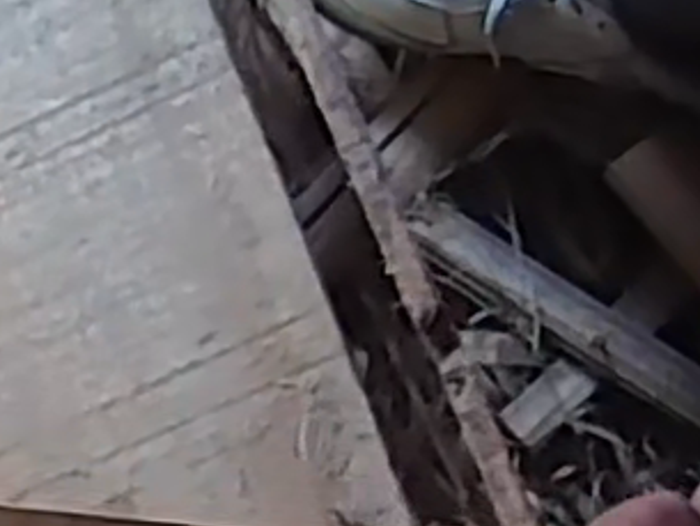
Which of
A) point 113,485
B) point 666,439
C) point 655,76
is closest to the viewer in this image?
point 113,485

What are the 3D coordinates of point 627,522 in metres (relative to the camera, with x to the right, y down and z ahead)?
(0.051, 0.047, 0.264)

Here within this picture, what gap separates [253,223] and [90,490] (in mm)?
69

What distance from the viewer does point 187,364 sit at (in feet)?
1.068

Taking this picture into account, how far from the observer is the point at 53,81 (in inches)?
13.63

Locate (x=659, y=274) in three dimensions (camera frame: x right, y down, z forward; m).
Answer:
(0.146, 0.005, 0.682)

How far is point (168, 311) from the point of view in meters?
0.328

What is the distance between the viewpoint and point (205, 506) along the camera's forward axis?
1.040 ft

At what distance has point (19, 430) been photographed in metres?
0.329

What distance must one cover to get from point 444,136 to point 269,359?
1.268ft

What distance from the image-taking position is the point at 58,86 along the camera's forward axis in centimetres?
34.5

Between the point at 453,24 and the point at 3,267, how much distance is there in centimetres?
35.2

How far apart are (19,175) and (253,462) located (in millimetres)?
89

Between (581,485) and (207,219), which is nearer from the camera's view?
(207,219)

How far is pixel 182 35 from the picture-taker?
0.342m

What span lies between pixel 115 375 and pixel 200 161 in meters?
0.052

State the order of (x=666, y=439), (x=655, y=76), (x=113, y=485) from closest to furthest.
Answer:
(x=113, y=485)
(x=655, y=76)
(x=666, y=439)

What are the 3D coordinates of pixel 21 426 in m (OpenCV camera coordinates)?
(-0.074, 0.037, 0.329)

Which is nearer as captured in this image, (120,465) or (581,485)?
(120,465)

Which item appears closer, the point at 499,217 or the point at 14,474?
the point at 14,474

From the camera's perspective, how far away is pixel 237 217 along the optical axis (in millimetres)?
330

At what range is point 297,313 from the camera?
0.323 m

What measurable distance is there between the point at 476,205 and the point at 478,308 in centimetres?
5.2
